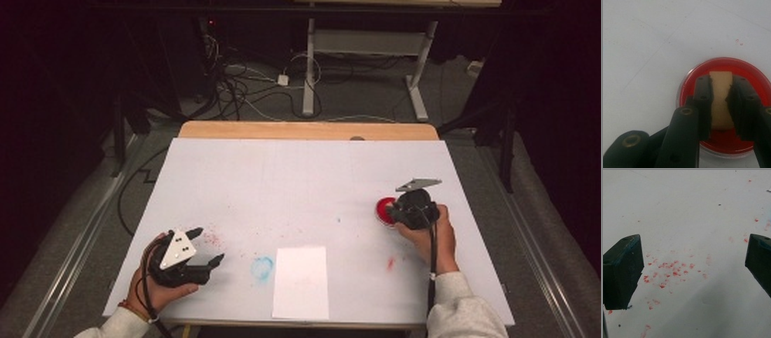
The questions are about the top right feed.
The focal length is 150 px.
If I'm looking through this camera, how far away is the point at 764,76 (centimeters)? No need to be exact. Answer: 12
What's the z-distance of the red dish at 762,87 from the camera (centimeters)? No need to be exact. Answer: 11
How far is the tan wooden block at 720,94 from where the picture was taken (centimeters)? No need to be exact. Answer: 9
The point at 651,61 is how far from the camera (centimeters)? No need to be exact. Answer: 15
